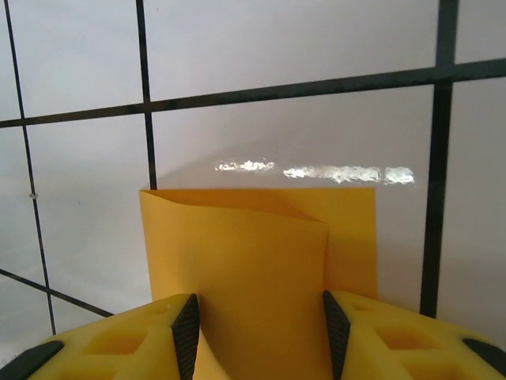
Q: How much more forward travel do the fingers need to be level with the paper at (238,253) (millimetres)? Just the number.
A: 13
